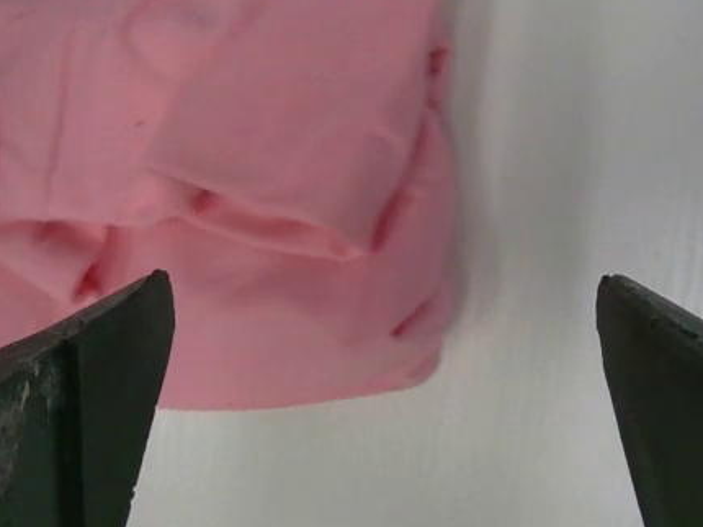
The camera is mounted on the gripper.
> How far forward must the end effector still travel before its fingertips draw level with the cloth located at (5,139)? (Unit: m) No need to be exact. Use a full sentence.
The gripper's remaining advance to be level with the cloth is 0.12 m.
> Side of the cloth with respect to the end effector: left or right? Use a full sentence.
Compared with the jaws, the cloth is off to the left.
